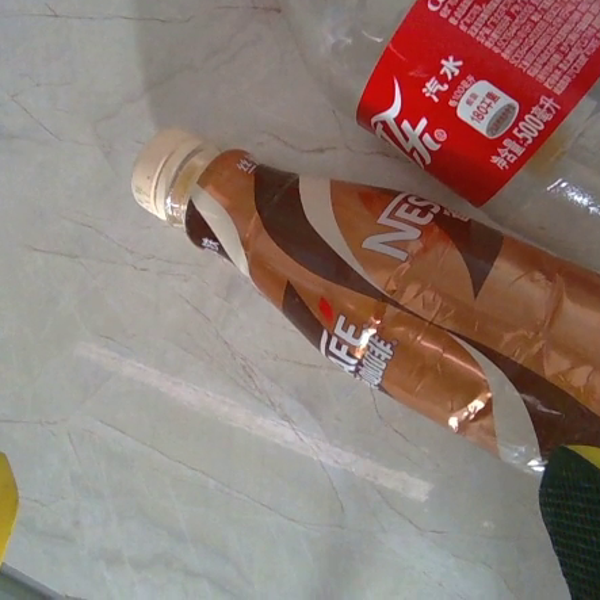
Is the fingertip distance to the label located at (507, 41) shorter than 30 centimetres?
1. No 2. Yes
2
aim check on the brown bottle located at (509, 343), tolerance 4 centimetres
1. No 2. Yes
1
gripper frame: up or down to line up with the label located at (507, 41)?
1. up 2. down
1
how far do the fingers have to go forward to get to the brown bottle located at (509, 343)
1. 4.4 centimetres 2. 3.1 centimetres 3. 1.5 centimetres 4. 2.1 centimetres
1
